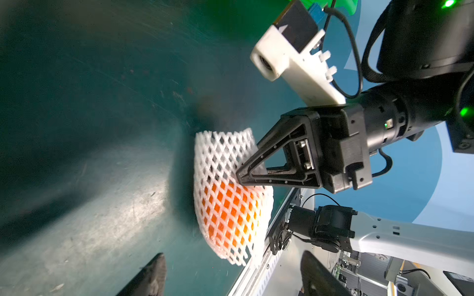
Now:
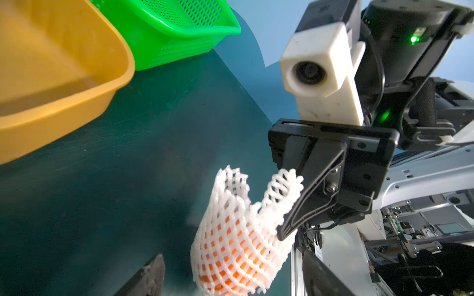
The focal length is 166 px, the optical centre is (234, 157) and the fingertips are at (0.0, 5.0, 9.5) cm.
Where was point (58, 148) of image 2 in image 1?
[152, 1]
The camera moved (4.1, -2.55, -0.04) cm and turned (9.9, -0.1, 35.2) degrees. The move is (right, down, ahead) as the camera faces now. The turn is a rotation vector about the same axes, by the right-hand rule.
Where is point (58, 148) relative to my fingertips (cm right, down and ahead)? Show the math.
In image 1: (152, 1)
Lens distortion: small, but non-square pixels can throw off triangulation
Depth by eye: about 14.0 cm
Right of the camera = (x - centre x) * depth / focal length = (58 - 234) * 14.0 / 166 = -14.8 cm
Down from the camera = (y - centre y) * depth / focal length = (148 - 157) * 14.0 / 166 = -0.8 cm
Offset = (right, down, depth) - fingertips = (-14.8, -0.8, 14.0) - (0.0, 5.0, 9.5) = (-14.8, -5.8, 4.5) cm
Between the fingers? no
